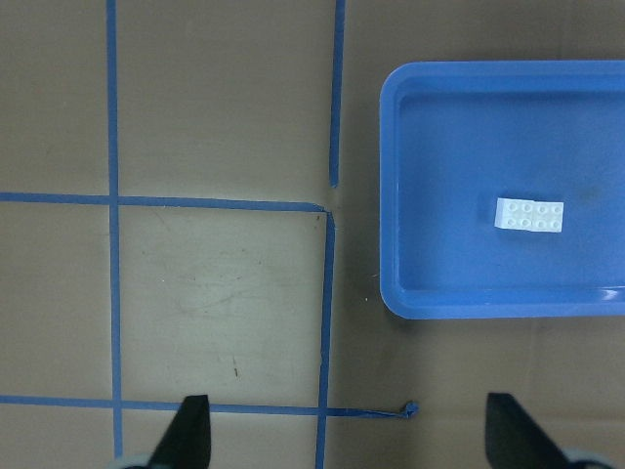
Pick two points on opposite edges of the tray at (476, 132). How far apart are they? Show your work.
Actual span ≈ 26.5 cm
Opposite edges: (502, 62), (502, 317)
Span in the image = 317 - 62 = 255 px
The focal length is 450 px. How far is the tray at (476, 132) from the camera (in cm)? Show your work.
Depth = focal length × actual span / span in the image = 450 × 26.5 / 255 = 46.8 cm
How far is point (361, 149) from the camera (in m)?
0.495
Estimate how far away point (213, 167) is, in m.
0.497
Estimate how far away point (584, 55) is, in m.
0.483
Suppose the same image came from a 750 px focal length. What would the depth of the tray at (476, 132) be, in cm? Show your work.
Depth = focal length × actual span / span in the image = 750 × 26.5 / 255 = 77.9 cm
